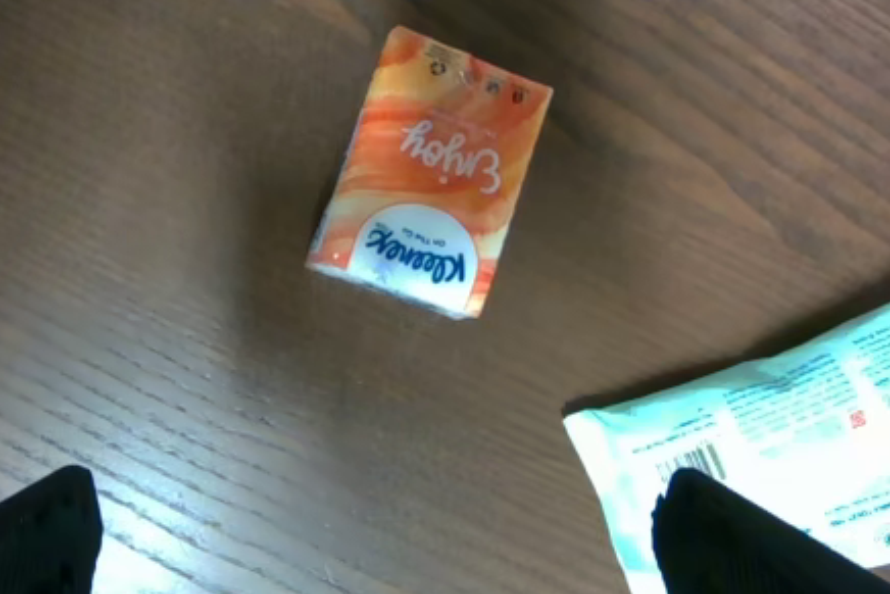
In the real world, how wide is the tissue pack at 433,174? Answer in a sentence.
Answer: The tissue pack at 433,174 has a width of 0.052 m.
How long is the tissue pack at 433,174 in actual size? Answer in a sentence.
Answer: From one end to the other, the tissue pack at 433,174 is roughly 0.074 m.
